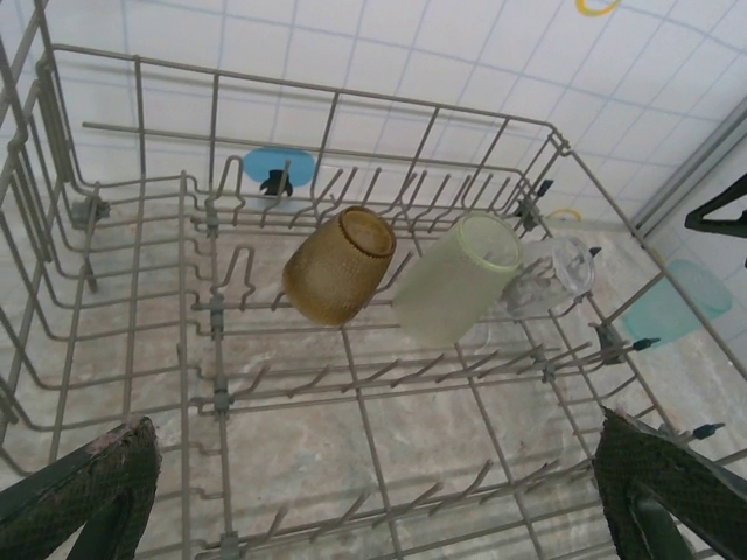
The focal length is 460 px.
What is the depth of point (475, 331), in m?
0.505
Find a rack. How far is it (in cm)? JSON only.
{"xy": [146, 306], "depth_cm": 40.9}
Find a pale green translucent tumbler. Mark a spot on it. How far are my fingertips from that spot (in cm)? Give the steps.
Where the fingertips would meet: at (378, 439), depth: about 9.6 cm
Pale green translucent tumbler: at (465, 271), depth: about 35.4 cm
Ahead = object depth - fingertip depth = 35.4 - 9.6 = 25.8 cm
Right of the fingertips: about 7.1 cm
Down from the fingertips: about -4.1 cm
Straight-line distance = sqrt(ahead^2 + right^2 + down^2) = sqrt(25.8^2 + 7.1^2 + (-4.1)^2) = 27.1 cm
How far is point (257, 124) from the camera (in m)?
0.500
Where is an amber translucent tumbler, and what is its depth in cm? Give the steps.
Position in the image: (335, 271)
Opposite edges: (302, 312), (378, 218)
Size in pixels = sqrt((378 - 302)^2 + (312 - 218)^2) = 121 px
Physical size: about 9.5 cm
Distance = focal length * physical size / size in pixels = 460 * 9.5 / 121 = 36.1 cm
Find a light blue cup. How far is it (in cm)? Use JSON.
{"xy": [662, 315], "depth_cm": 53.5}
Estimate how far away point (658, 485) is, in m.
0.075
